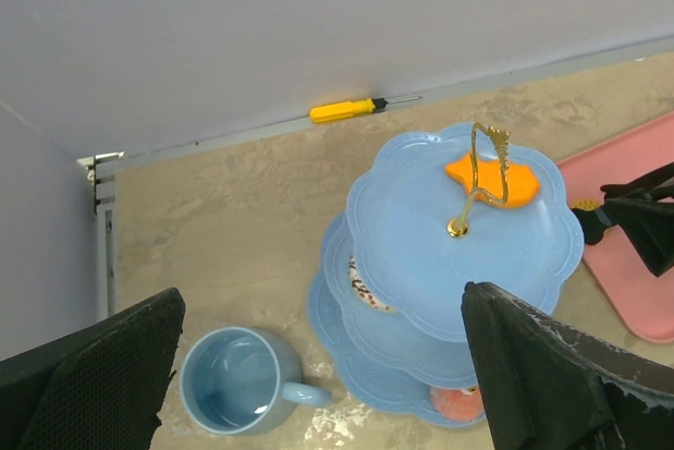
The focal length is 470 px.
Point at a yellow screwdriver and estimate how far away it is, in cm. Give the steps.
Pixel: (339, 111)
Edges: (309, 116), (421, 97)
Size in the image = √((421 - 309)² + (116 - 97)²) = 114 px
Actual size ≈ 14.8 cm
Distance = focal length · actual size / size in the image = 470 · 14.8 / 114 = 61.0 cm
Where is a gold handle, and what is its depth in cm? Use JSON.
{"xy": [457, 227], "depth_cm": 31.7}
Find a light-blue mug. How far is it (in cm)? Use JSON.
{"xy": [243, 389], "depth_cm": 47.3}
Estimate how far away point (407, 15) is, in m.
0.505
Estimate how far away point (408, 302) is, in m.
0.300
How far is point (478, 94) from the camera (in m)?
0.600
